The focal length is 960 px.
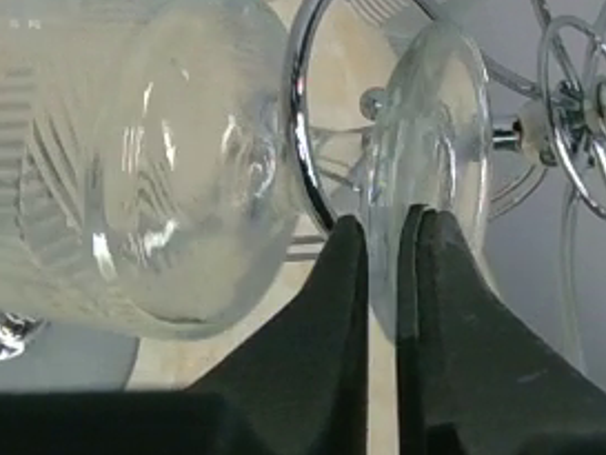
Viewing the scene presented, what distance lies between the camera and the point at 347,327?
98mm

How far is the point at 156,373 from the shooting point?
1.707 feet

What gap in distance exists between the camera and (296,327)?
9.9 centimetres

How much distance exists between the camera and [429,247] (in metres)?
0.124

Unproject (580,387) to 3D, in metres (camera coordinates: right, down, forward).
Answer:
(0.024, 0.014, 0.083)

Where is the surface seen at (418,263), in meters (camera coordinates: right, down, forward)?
(0.014, 0.004, 0.119)

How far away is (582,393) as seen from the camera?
8.1 centimetres

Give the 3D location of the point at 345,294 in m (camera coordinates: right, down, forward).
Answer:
(0.005, 0.007, 0.108)

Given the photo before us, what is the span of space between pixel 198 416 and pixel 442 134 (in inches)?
5.45

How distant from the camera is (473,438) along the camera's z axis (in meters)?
0.069

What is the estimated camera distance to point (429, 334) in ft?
0.315

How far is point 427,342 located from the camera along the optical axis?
0.310ft

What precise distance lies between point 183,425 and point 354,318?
0.216 feet

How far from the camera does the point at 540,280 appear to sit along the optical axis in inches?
31.31
